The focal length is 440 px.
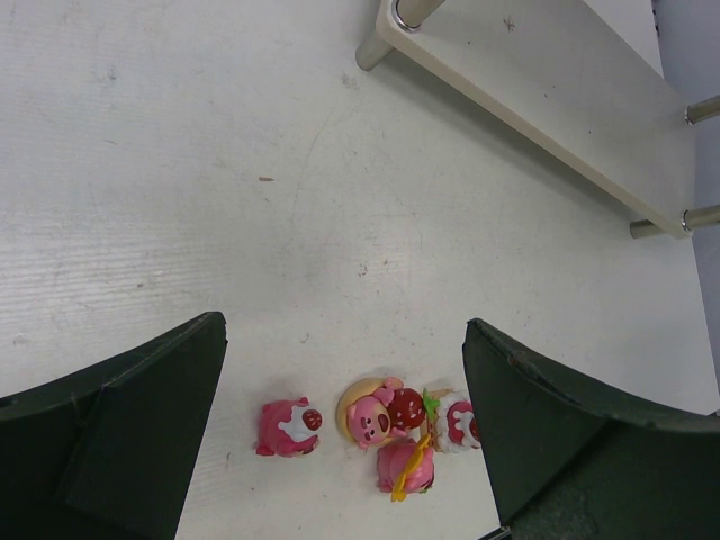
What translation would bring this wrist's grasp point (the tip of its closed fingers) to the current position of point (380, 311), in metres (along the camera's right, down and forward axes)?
(0.025, 0.015, 0.241)

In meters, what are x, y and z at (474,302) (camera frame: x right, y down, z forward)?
(0.118, 0.027, 0.449)

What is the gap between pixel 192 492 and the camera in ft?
0.97

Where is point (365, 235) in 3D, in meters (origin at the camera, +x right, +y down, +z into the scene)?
(0.007, -0.035, 0.392)

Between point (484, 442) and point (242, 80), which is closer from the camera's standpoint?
point (484, 442)

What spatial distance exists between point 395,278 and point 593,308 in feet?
0.99

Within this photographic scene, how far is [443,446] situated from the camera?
1.218 ft

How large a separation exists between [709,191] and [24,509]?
94.7 centimetres

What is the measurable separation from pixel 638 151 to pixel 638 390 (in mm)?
310

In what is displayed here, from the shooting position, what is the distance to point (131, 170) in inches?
11.84

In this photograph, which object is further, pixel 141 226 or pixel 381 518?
pixel 381 518

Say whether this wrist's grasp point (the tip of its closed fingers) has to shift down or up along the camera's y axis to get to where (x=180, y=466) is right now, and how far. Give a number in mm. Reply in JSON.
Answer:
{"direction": "down", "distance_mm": 33}

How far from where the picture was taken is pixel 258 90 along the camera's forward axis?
0.35 metres

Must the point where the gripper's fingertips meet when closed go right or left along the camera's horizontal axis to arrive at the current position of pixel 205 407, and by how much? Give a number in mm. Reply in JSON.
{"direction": "left", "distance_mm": 41}

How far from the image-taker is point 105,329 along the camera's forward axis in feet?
0.93

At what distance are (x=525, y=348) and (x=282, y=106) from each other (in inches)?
12.43

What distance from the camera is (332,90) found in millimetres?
392

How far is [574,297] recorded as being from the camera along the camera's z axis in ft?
1.75

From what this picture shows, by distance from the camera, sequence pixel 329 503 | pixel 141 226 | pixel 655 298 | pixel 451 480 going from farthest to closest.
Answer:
pixel 655 298 > pixel 451 480 > pixel 329 503 > pixel 141 226

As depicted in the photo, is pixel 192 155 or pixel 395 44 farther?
pixel 395 44

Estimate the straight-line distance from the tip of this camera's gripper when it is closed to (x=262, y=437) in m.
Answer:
0.21

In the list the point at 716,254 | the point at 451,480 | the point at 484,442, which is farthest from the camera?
the point at 716,254

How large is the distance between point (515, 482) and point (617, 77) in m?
0.58

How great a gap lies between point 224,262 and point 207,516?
0.18 metres

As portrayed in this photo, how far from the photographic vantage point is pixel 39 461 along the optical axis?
2.51 inches

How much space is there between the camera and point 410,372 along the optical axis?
399 millimetres

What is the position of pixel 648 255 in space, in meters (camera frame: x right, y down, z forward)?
(0.422, -0.028, 0.635)
